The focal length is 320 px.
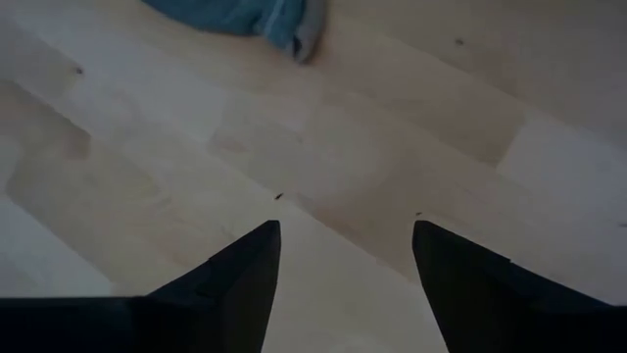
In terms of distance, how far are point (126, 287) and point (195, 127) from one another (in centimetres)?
13.5

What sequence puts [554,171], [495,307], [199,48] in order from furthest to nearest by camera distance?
[199,48] → [554,171] → [495,307]

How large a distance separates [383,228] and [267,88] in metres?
0.126

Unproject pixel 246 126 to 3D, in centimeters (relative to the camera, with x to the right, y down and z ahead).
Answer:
(-5.0, -3.7, 22.9)

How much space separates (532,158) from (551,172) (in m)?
0.013

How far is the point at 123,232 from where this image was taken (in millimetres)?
246

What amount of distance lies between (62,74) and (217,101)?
0.478 ft

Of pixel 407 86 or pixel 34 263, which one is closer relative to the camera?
pixel 407 86

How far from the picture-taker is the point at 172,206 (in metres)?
0.238

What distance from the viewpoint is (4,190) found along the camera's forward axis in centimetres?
27.1

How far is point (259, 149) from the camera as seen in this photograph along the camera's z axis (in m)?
0.226

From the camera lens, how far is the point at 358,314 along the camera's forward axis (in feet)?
0.684

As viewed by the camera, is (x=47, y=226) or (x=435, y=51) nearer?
(x=435, y=51)

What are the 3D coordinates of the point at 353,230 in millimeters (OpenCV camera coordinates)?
(25, 35, 211)

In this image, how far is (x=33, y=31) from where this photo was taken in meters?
0.270

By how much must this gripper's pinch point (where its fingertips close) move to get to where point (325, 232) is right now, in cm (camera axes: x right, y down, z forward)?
(-0.4, 1.8, 10.5)

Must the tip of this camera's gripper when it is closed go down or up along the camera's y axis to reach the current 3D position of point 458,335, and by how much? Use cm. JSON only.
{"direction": "down", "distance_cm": 2.1}

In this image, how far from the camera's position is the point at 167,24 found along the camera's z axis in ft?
0.801

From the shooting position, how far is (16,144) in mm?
270

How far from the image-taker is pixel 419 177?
0.204m

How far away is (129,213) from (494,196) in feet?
0.852

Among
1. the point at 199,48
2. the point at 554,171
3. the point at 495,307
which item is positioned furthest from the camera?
the point at 199,48

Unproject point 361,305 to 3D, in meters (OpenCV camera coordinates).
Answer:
(0.030, 0.084, 0.208)

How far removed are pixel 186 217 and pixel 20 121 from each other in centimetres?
17.9

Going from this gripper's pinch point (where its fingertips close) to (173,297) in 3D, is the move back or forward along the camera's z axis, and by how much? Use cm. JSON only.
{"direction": "back", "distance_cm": 5.2}

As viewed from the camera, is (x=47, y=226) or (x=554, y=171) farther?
(x=47, y=226)

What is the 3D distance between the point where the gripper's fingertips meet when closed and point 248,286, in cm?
4.6
